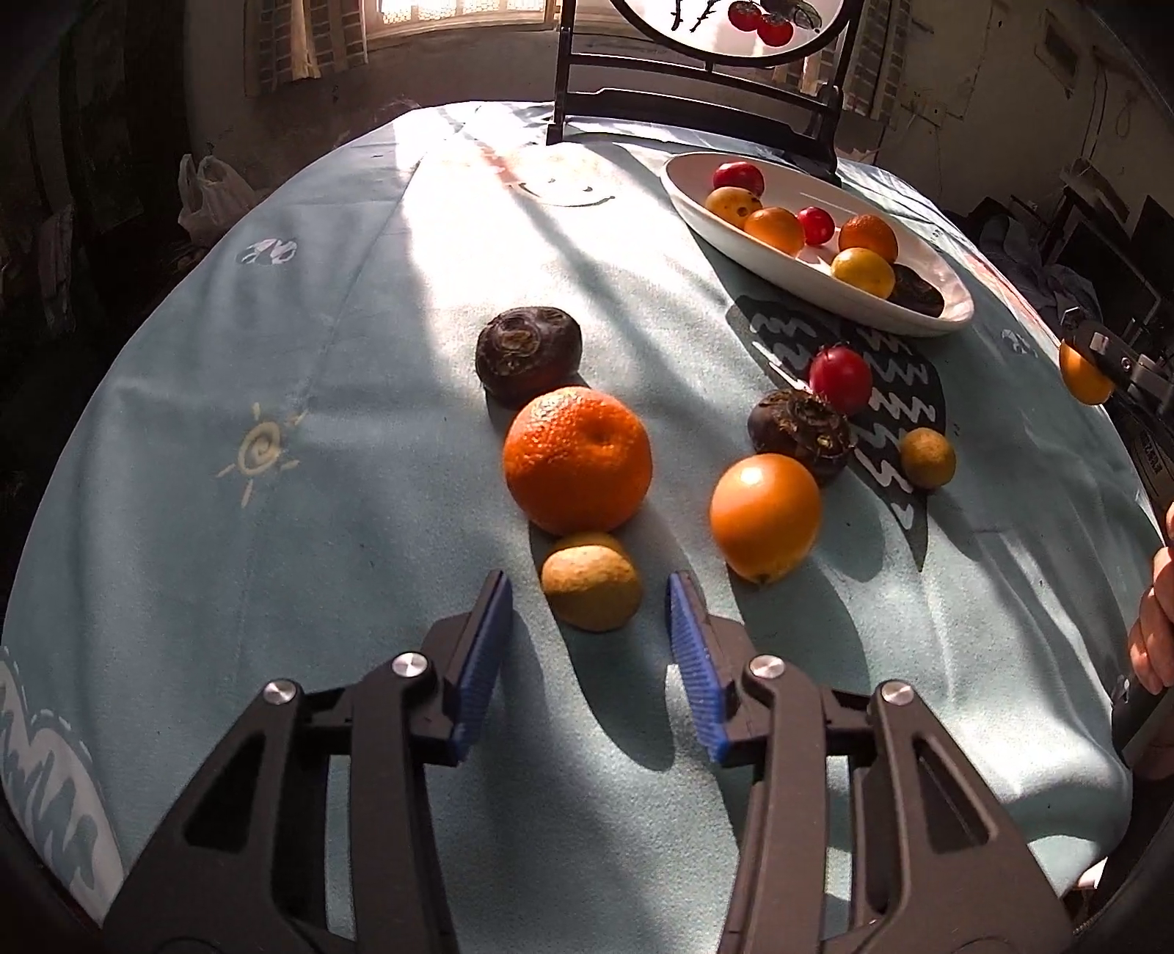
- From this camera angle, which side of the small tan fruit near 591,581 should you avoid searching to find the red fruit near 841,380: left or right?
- left
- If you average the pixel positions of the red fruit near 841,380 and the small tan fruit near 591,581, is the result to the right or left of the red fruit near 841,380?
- left
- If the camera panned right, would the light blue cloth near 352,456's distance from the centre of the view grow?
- yes
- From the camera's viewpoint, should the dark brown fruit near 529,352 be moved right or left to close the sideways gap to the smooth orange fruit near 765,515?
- right
